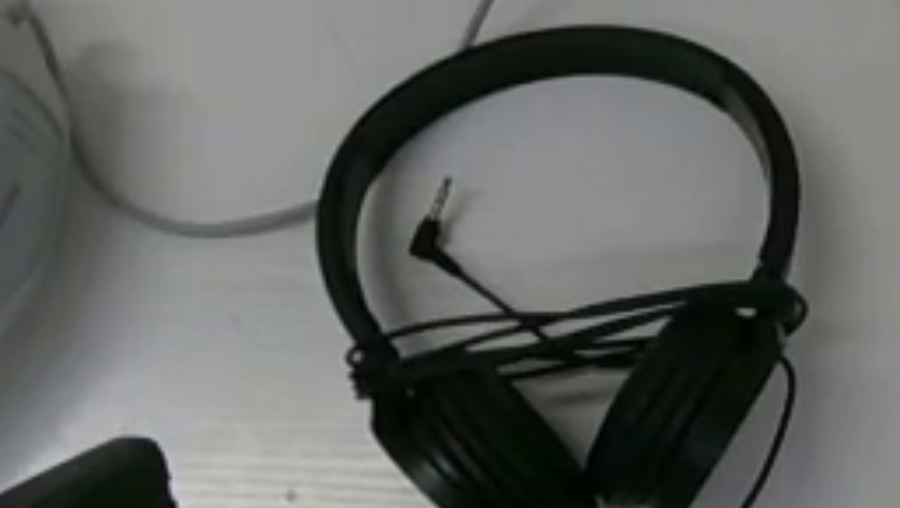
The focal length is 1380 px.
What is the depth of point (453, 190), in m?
0.458
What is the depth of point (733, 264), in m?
0.446
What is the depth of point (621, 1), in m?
0.470
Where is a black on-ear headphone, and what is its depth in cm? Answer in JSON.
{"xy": [698, 355], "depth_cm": 38.1}
